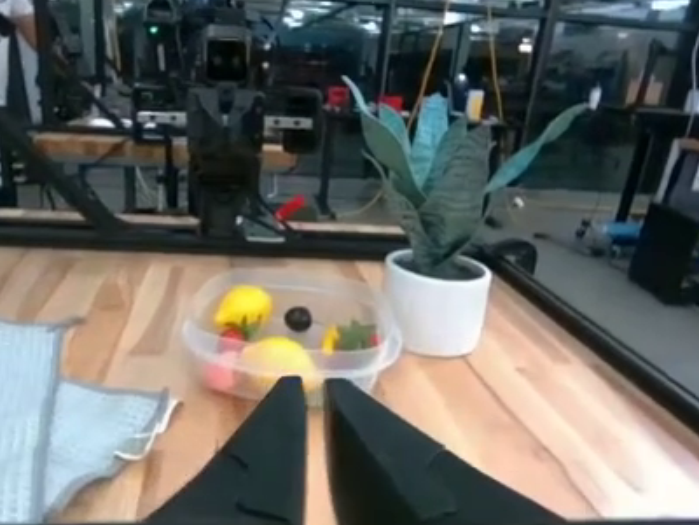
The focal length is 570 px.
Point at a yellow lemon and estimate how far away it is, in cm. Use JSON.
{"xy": [243, 312], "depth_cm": 47.8}
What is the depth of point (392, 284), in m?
0.521
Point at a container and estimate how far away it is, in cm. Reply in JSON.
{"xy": [339, 300], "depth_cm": 52.8}
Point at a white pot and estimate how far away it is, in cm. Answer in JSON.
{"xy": [437, 305], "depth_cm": 49.5}
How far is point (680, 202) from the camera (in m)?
3.197
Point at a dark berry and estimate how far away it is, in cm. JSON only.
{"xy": [297, 317], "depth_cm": 51.8}
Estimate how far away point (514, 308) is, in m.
0.634
